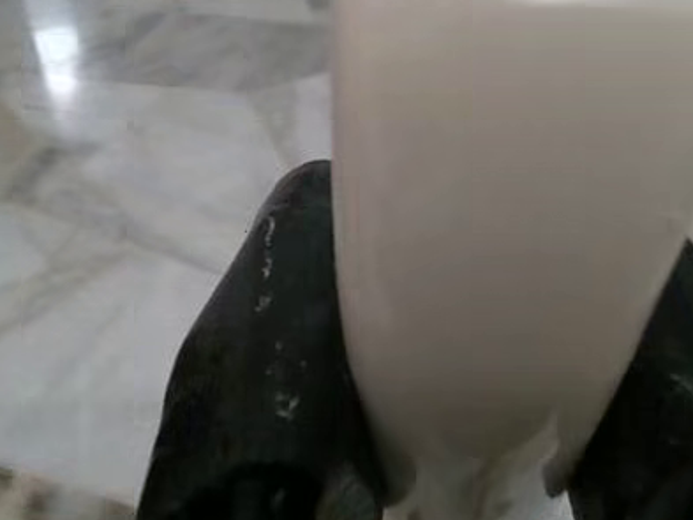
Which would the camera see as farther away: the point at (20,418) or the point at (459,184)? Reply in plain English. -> The point at (20,418) is the more distant one.
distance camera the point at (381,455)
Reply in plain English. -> That's 6.6 centimeters.
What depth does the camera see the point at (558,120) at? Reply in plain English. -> Estimated at 5.8 centimeters.
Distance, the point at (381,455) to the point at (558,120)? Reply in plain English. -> ~3.4 centimeters
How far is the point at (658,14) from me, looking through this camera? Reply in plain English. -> I'd estimate 5.3 centimeters.
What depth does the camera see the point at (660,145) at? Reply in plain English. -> That's 5.9 centimeters.
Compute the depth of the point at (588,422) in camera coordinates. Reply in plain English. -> 6.6 centimeters from the camera.
